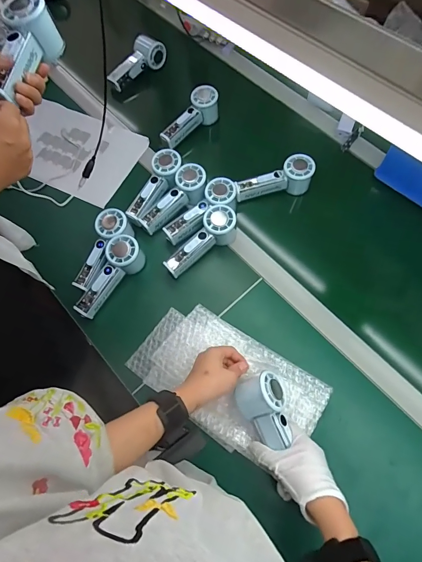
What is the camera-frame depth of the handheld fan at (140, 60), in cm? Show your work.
Opposite edges: (158, 40), (119, 92)
True size across the view ≈ 15.2 cm
Apparent size = √((158 − 119)² + (92 − 40)²) = 65 px
Focal length ≈ 340 px
Distance from the camera = focal length × true size ÷ apparent size = 340 × 15.2 ÷ 65 = 79.5 cm
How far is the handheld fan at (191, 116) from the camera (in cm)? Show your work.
Opposite edges: (215, 88), (170, 148)
True size across the view ≈ 16.1 cm
Apparent size = √((215 − 170)² + (148 − 88)²) = 75 px
Distance from the camera = focal length × true size ÷ apparent size = 340 × 16.1 ÷ 75 = 73.0 cm
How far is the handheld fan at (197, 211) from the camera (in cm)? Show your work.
Opposite edges: (163, 231), (236, 186)
True size across the view ≈ 16.1 cm
Apparent size = √((236 − 163)² + (231 − 186)²) = 86 px
Distance from the camera = focal length × true size ÷ apparent size = 340 × 16.1 ÷ 86 = 63.7 cm
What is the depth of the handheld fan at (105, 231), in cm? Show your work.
Opposite edges: (128, 219), (71, 284)
True size across the view ≈ 15.4 cm
Apparent size = √((128 − 71)² + (284 − 219)²) = 86 px
Distance from the camera = focal length × true size ÷ apparent size = 340 × 15.4 ÷ 86 = 60.9 cm
